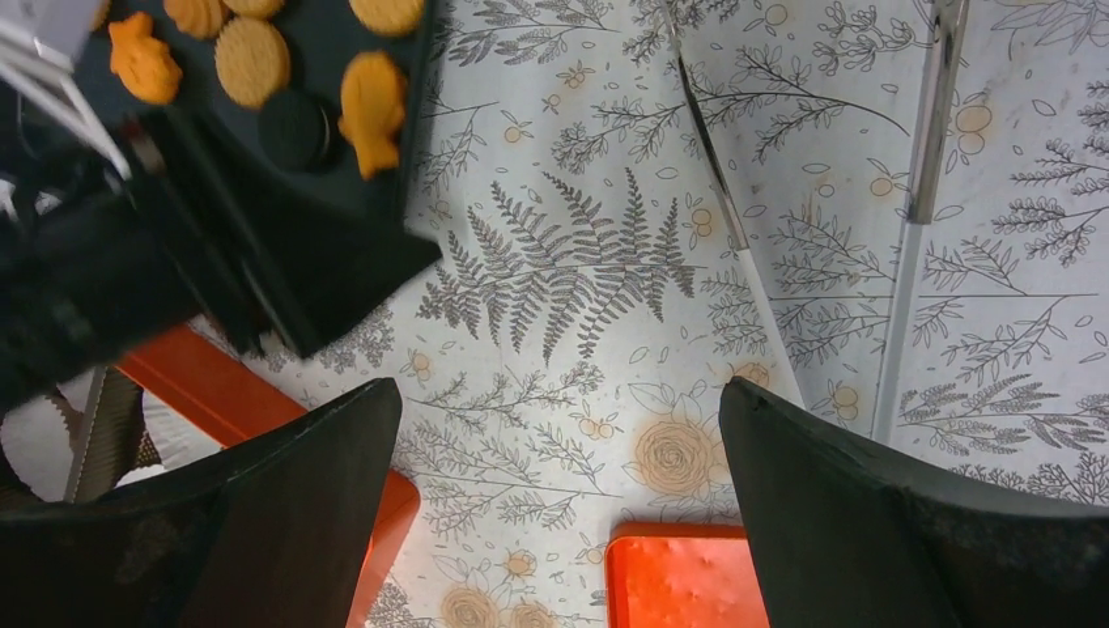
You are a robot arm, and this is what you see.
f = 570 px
After the wrist spins the camera 360 degrees about its viewing axis, where does the fish cookie at (375, 84) appear, right or left?
left
I want a half-size crop that excludes the fish cookie at (375, 84). Which half do I discard, right or left?
left
Is the horizontal gap from the black tray at (324, 33) to the right edge bigger than half the image width?
yes
